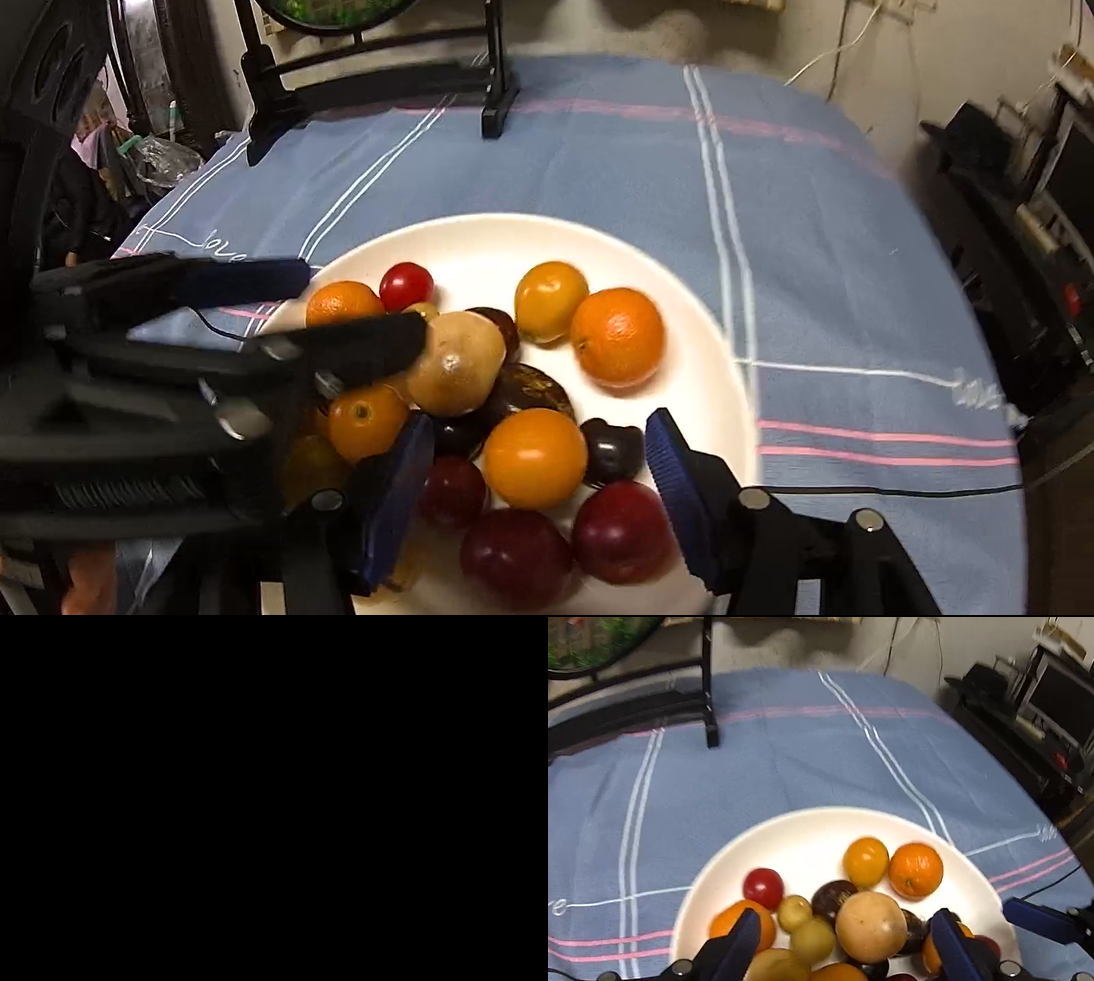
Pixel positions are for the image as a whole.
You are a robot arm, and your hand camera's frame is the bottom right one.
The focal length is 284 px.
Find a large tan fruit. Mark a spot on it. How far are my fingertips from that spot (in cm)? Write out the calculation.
Where the fingertips would meet: pixel (844, 910), depth: about 13.1 cm
Large tan fruit: pixel (871, 926), depth: about 15.4 cm
Forward = object depth - fingertip depth = 15.4 - 13.1 = 2.3 cm
Right of the fingertips: about 1.5 cm
Down from the fingertips: about 1.6 cm
Total distance = sqrt(forward^2 + right^2 + down^2) = sqrt(2.3^2 + 1.5^2 + 1.6^2) = 3.2 cm
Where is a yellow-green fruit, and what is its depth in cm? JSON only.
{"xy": [812, 940], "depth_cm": 17.3}
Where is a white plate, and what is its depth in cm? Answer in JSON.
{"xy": [808, 839], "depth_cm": 23.5}
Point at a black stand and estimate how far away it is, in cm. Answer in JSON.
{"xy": [623, 712], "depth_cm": 27.9}
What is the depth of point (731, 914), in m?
0.15
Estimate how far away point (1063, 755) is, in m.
0.79
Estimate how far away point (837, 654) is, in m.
0.92
